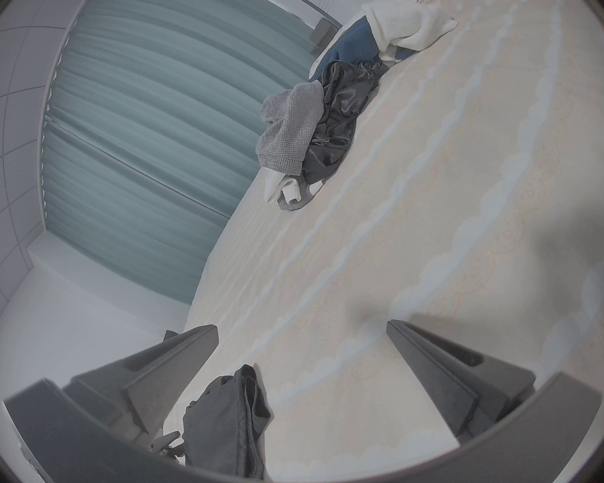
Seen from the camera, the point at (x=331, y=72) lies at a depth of 25 cm.
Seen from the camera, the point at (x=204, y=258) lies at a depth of 192 cm.
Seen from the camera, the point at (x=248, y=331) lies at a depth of 28 cm.
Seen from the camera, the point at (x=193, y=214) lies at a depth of 159 cm.
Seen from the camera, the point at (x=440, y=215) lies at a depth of 11 cm.
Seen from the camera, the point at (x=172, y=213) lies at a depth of 155 cm.
